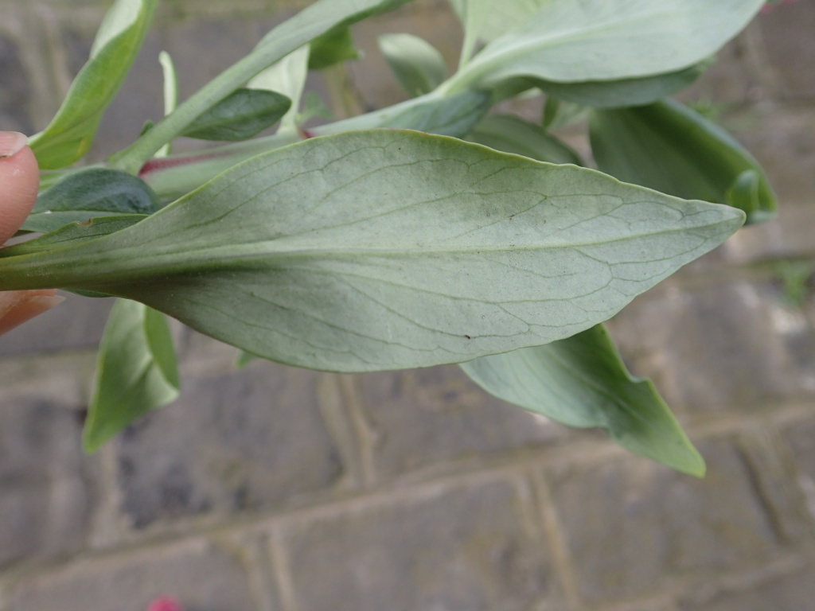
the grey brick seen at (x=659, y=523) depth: 30 in
